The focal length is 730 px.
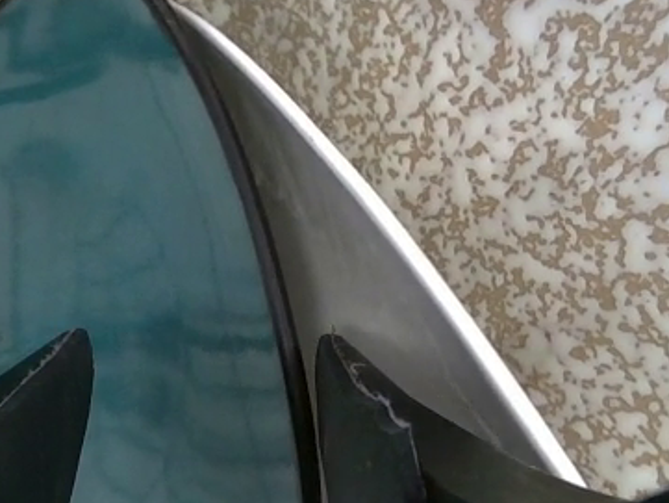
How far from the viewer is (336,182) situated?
129 mm

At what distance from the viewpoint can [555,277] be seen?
0.174 m

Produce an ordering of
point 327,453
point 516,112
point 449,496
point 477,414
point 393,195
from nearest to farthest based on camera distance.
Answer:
point 449,496 < point 477,414 < point 327,453 < point 516,112 < point 393,195

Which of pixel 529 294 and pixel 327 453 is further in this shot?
pixel 529 294

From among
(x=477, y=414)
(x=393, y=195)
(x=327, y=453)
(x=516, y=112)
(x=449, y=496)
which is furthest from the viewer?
(x=393, y=195)

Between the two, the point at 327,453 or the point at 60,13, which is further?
the point at 60,13

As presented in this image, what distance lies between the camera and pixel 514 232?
180mm

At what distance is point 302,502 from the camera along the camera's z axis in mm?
139

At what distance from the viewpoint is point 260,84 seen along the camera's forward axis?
144mm

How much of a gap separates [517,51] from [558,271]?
0.166 ft

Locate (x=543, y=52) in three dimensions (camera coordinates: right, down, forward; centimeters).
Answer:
(4.5, -4.3, 16.7)

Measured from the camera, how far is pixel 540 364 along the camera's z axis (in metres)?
0.181

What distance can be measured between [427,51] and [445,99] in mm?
13

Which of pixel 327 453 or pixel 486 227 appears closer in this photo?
pixel 327 453

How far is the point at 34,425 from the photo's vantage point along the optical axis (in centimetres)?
10.0

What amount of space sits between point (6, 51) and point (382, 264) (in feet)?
0.414

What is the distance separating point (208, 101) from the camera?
0.141 m

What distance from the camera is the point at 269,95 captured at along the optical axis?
5.61 inches

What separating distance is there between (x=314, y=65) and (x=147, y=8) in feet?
0.252

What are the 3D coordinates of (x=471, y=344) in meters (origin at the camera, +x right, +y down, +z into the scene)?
(0.019, 0.013, 0.107)

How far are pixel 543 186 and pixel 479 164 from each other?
18mm

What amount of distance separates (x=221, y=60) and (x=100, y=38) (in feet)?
0.100

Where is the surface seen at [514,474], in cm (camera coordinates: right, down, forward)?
(1.9, 2.4, 8.2)
